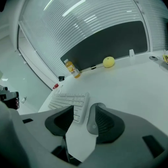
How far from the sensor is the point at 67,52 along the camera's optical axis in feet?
1.32

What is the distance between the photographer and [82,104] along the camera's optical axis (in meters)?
0.19

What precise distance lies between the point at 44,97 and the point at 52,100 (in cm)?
124.7

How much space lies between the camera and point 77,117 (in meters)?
0.17

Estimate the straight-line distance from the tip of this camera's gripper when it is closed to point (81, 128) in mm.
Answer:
124

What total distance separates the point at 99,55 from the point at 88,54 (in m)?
0.10

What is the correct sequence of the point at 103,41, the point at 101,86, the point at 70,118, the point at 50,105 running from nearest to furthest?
the point at 70,118, the point at 101,86, the point at 103,41, the point at 50,105

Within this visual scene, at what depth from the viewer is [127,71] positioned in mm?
204

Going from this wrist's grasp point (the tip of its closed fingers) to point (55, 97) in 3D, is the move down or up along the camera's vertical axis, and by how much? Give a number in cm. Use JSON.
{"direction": "down", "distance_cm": 5.4}

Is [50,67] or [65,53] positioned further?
[50,67]

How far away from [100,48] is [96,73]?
19.0cm

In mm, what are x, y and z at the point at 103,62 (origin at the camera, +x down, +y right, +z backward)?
(-152, 137, -312)

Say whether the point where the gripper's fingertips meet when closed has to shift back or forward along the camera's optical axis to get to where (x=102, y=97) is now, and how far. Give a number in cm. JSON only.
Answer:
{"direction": "forward", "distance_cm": 8.9}

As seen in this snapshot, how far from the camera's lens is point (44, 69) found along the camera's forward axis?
1472mm

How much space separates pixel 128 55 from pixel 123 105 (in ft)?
1.22

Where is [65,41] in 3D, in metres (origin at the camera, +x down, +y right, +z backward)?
(-0.391, -0.173, -0.353)

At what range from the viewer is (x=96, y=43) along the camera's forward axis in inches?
11.42

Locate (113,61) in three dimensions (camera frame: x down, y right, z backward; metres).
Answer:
(-0.142, 0.188, -0.273)

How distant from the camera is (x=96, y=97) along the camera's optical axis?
21.3 centimetres

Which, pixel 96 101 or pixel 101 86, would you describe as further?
pixel 101 86

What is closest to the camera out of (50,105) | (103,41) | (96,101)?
(96,101)

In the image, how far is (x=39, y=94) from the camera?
1097 millimetres

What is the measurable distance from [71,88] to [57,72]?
1.589 ft

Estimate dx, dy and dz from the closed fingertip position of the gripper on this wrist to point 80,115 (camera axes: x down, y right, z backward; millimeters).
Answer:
(67, -9, -59)

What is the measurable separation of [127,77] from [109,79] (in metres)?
0.09

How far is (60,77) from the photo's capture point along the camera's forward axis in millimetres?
651

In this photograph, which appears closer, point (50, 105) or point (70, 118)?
point (70, 118)
